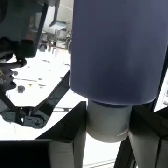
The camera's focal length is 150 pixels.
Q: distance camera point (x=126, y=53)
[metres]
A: The depth is 0.071 m.
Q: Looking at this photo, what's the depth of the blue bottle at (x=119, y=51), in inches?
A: I'd estimate 2.8 in.
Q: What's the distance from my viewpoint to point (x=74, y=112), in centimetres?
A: I'd estimate 8.6 cm.
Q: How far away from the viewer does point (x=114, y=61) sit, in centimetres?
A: 7.3 cm, roughly.
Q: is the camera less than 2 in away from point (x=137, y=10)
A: no
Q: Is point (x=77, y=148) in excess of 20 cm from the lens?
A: no
